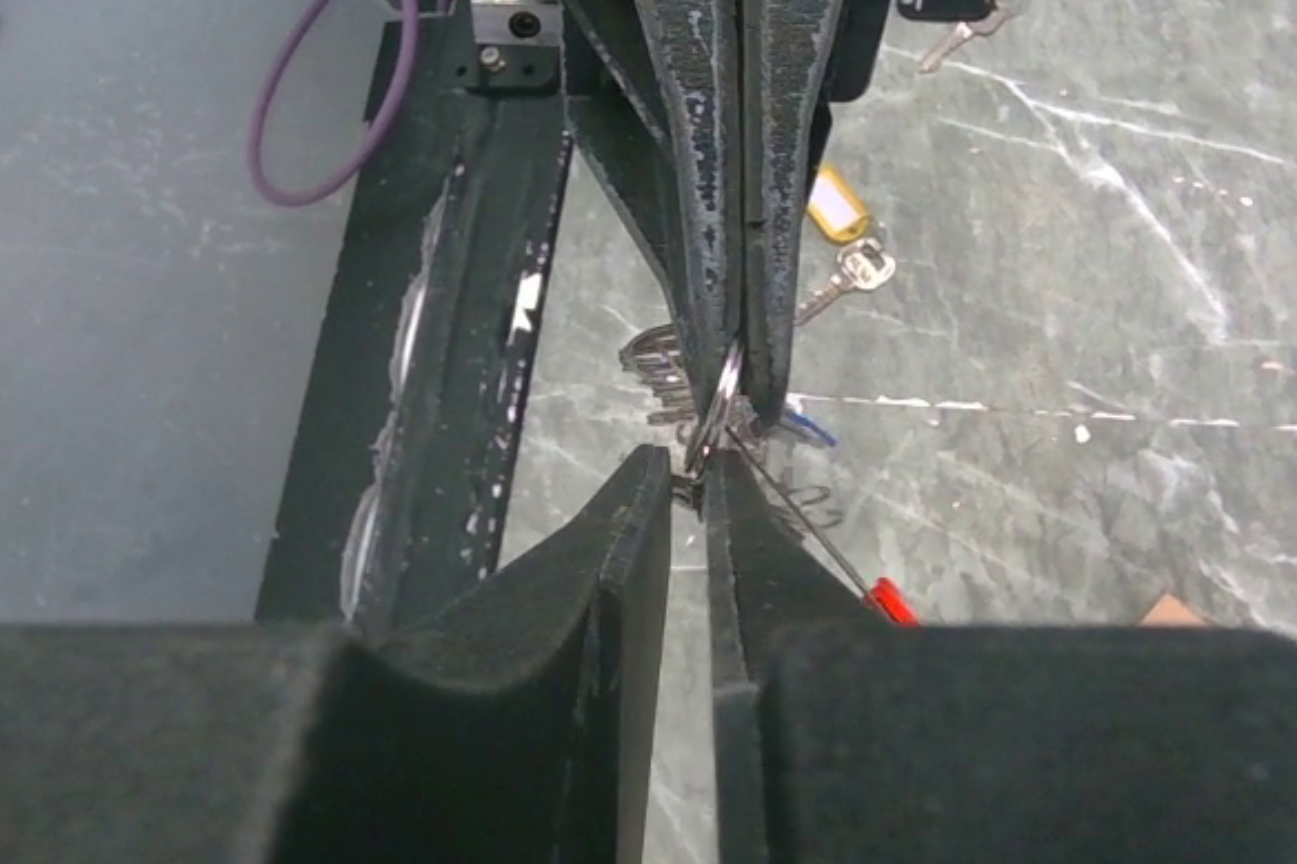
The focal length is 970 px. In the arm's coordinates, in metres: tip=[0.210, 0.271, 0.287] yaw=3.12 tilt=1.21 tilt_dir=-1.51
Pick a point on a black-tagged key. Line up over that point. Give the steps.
Black-tagged key: pixel (936, 1)
Spot straight below the gripper: (852, 603)
Offset right in the picture: about 0.054 m
Offset up in the picture: about 0.291 m
Picture right, in the arm's axes = (cos(yaw), sin(yaw)) = (cos(3.12), sin(3.12)) = (-1.000, 0.022)
Picture up, in the arm's axes = (-sin(yaw), cos(yaw)) = (-0.022, -1.000)
Move = offset right * picture right + offset up * picture up = 0.054 * (-1.000, 0.022) + 0.291 * (-0.022, -1.000) = (-0.060, -0.290) m
Target = tip + move = (0.210, 0.271) + (-0.060, -0.290) = (0.150, -0.019) m
Distance to move = sqrt((-0.060)^2 + (-0.290)^2) = 0.296 m
Lined up already (within 0.02 m)? 0.296 >= 0.02, so no
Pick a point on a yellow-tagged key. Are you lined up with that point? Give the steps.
Yellow-tagged key: pixel (838, 209)
Spot straight below the gripper: (852, 603)
Offset right in the picture: about 0.001 m
Offset up in the picture: about 0.180 m
Picture right, in the arm's axes = (cos(yaw), sin(yaw)) = (cos(3.12), sin(3.12)) = (-1.000, 0.022)
Picture up, in the arm's axes = (-sin(yaw), cos(yaw)) = (-0.022, -1.000)
Move = offset right * picture right + offset up * picture up = 0.001 * (-1.000, 0.022) + 0.180 * (-0.022, -1.000) = (-0.005, -0.180) m
Target = tip + move = (0.210, 0.271) + (-0.005, -0.180) = (0.205, 0.091) m
Distance to move = sqrt((-0.005)^2 + (-0.180)^2) = 0.180 m
Lined up (within 0.02 m)? 0.180 >= 0.02, so no
